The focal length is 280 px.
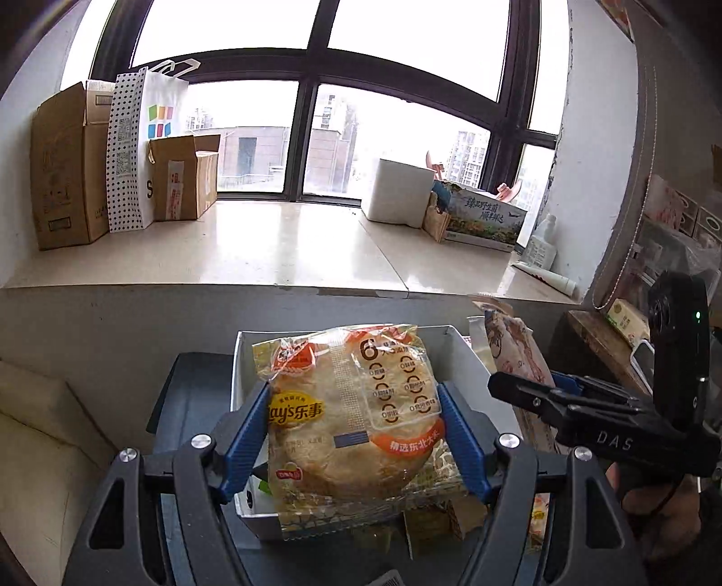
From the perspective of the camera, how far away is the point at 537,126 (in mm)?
679

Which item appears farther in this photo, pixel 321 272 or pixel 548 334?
pixel 548 334

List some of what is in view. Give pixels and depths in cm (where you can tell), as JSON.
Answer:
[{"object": "window ledge", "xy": [271, 244]}, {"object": "white open box", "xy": [244, 356]}, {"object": "pink packet", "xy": [515, 347], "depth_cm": 17.2}, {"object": "cream cushion", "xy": [41, 428]}, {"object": "dotted paper bag", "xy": [131, 149]}, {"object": "printed carton", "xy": [488, 217], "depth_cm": 71.0}]

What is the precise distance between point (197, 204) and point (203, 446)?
661 millimetres

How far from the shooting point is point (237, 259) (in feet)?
1.398

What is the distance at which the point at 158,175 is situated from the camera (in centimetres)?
47.7

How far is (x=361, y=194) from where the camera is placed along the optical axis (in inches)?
35.34

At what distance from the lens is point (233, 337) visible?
1.335ft

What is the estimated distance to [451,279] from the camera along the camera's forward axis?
50.3 centimetres

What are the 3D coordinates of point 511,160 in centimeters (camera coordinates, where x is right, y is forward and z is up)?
(58.4, 80.5, 56.9)

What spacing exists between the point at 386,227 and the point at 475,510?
66.5cm

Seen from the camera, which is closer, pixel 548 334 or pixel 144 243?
pixel 144 243

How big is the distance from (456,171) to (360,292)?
0.791m

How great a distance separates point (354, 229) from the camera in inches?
25.76

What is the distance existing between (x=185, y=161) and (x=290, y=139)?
35.2cm

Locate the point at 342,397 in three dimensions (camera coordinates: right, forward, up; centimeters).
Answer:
(-0.6, 10.7, -3.4)

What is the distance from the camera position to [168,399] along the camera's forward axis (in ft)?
1.058

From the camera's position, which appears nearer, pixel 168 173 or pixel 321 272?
pixel 321 272
